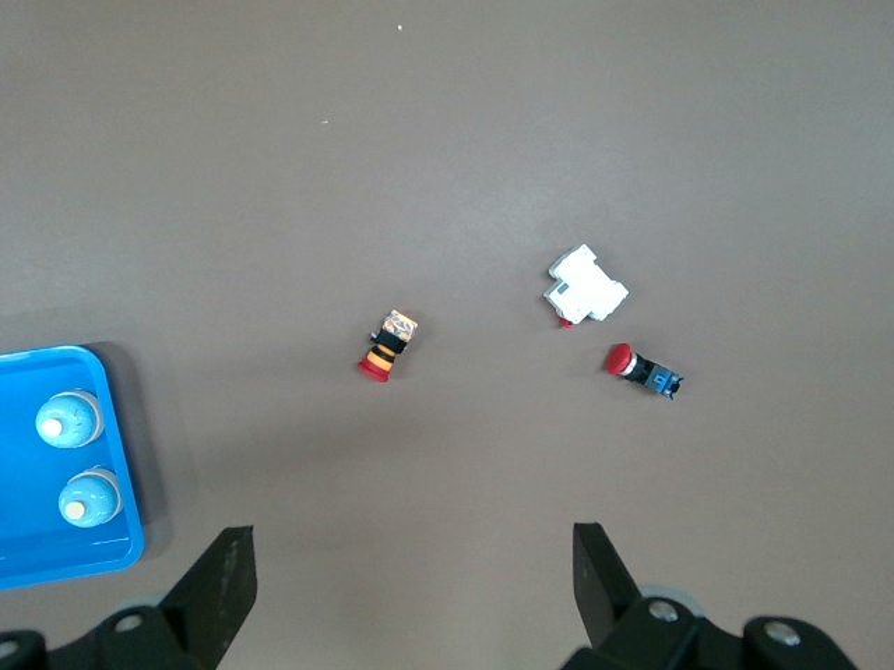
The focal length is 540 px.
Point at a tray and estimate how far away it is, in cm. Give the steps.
Location: (42, 547)
Endpoints: (71, 345), (71, 577)
Apparent size = 577 - 345 = 232 px
Real size ≈ 26.6 cm
Distance = focal length × real size / apparent size = 540 × 26.6 / 232 = 61.9 cm
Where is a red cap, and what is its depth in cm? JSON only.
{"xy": [619, 359], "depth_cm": 59.5}
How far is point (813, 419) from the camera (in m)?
0.64
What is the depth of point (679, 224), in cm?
60.8
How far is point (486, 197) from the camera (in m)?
0.60
